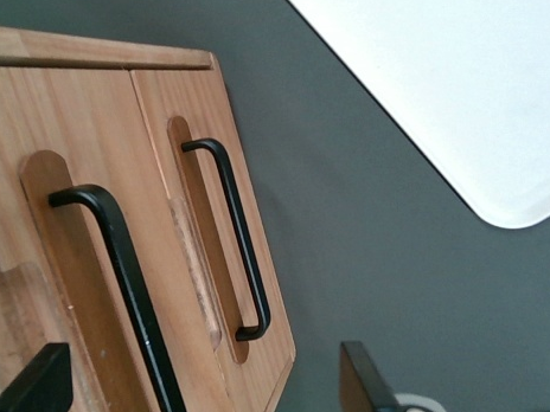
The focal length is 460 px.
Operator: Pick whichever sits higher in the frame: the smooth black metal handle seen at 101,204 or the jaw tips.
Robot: the smooth black metal handle seen at 101,204
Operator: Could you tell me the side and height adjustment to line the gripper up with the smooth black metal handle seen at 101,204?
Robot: 5.0cm to the left and 4.1cm up
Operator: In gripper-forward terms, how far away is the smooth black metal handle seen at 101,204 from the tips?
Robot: 6.2cm
